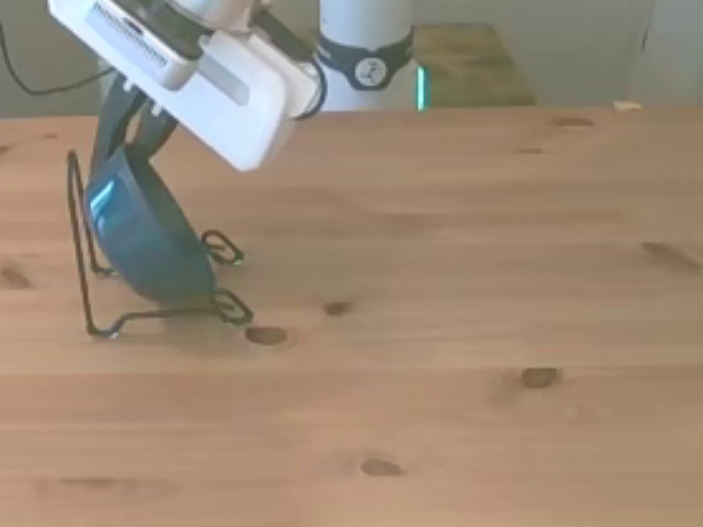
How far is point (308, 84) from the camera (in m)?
0.63
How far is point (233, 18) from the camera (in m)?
0.63
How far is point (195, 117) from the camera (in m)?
0.67
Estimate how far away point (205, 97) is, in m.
0.66
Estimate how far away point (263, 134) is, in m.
0.64
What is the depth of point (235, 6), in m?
0.62
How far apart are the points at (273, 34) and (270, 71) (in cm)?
2.6
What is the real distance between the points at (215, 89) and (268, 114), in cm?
4.2
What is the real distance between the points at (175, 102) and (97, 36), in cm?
7.5
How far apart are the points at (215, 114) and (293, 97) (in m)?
0.06
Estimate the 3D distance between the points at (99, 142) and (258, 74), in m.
0.15
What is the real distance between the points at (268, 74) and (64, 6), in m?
0.17
